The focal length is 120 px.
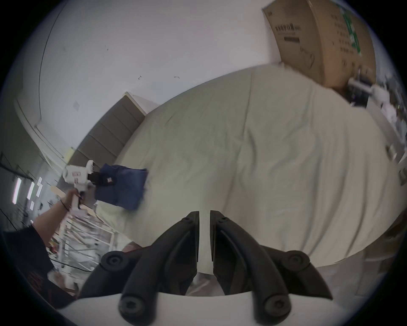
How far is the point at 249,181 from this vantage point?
0.263m

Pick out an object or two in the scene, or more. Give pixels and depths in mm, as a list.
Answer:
- shirt (122, 188): 398 mm

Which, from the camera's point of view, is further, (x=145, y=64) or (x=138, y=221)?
(x=145, y=64)

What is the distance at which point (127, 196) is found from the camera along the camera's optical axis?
39.0 centimetres

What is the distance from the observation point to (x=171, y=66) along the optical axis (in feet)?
2.711

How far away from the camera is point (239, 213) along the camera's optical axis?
0.232m

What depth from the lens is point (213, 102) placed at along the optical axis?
57.3 centimetres

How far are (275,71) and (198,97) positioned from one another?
563mm

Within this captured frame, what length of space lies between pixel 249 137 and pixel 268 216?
0.723 feet

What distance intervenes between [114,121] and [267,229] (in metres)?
1.305

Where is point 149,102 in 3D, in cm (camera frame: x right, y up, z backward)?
(-60.9, 68.4, -116.5)

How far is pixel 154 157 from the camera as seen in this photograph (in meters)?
0.523

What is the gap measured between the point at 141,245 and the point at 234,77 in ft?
3.420

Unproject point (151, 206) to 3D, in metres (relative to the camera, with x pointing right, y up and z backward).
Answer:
(-0.170, -0.144, -0.355)

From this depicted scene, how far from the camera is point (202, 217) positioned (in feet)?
0.864

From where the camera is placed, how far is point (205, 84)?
871mm

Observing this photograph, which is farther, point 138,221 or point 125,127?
point 125,127

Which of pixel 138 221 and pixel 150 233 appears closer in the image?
pixel 150 233
